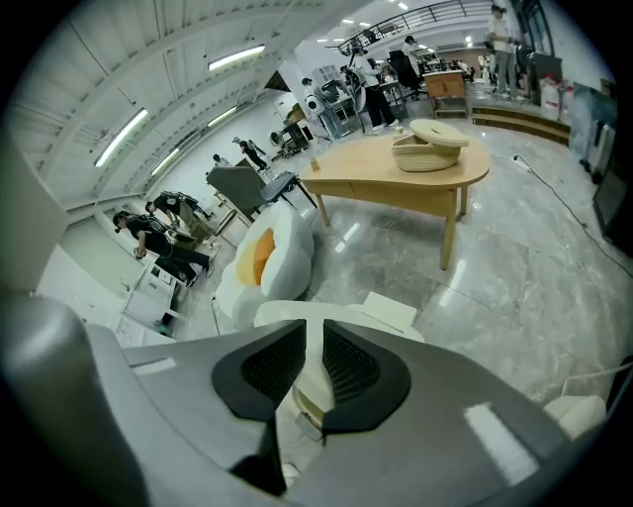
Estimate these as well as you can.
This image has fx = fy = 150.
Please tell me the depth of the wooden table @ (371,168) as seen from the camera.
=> about 53.2 cm
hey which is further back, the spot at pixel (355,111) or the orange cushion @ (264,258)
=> the spot at pixel (355,111)
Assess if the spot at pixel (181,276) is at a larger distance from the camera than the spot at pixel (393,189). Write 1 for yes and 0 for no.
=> 1
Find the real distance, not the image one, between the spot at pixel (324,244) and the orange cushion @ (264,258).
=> about 50.3 cm
